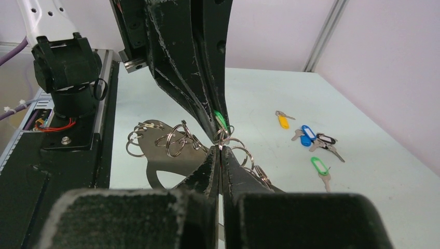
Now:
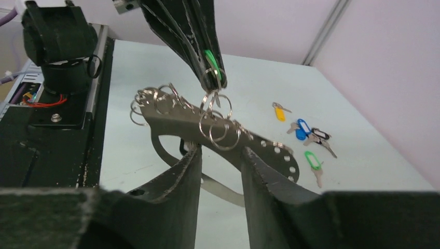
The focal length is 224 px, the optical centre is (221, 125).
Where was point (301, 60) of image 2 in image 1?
[302, 66]
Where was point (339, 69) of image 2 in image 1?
[341, 72]
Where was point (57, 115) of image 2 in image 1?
[67, 138]
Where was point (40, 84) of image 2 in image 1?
[51, 110]
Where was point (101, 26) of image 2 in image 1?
[107, 51]
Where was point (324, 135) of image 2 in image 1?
[329, 140]
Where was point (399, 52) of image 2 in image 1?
[399, 51]
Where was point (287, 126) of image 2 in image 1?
[291, 133]
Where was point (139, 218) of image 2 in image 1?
on the gripper
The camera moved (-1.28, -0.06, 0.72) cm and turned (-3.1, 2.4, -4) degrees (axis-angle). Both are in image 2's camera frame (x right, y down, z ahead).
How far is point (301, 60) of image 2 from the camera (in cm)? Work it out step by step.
In image 1: (302, 66)
Lens distortion: small
With the camera's turn undone = (302, 66) rotated by (3.1, -2.4, 4) degrees = (297, 59)
Disparity in x = 297 − 301 = -4 px, too small to triangulate
Depth ≈ 89.8 cm
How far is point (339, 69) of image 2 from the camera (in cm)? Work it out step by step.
In image 1: (341, 72)
Lens distortion: small
With the camera's turn undone = (341, 72) rotated by (3.1, -2.4, 4) degrees = (334, 68)
Disparity in x = 334 − 339 = -5 px, too small to triangulate
Depth ≈ 76.5 cm
